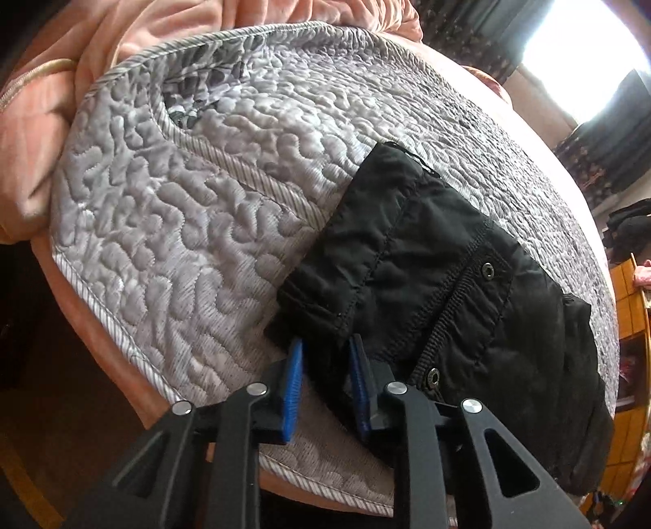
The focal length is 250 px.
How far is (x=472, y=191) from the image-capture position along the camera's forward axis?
0.242 m

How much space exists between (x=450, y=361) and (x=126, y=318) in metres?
0.199

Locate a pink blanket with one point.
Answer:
(53,121)

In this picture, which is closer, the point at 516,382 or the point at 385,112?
the point at 516,382

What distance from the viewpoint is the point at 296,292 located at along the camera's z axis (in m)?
0.123

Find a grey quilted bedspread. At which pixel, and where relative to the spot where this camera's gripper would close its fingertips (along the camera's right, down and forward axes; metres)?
(183, 212), offset (-0.099, -0.080, 0.022)

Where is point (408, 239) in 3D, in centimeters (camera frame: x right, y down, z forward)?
(4.8, -2.1, 13.9)

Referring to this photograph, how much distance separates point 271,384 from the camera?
0.079m

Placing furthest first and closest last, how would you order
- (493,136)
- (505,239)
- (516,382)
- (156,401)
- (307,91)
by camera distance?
1. (493,136)
2. (307,91)
3. (505,239)
4. (516,382)
5. (156,401)

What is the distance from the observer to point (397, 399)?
68 mm

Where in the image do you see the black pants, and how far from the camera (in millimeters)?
[447, 285], 138 millimeters

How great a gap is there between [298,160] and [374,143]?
81mm

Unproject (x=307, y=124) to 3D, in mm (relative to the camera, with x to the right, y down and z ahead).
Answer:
(-15, -133, 191)

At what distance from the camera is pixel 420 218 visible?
0.143 metres

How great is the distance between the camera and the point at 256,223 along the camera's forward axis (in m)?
0.161

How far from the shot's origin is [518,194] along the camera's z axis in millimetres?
295

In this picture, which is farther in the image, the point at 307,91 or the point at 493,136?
the point at 493,136

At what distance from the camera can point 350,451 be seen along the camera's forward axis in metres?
0.128

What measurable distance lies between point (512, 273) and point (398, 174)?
0.113 meters

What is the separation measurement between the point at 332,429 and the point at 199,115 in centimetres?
27.4
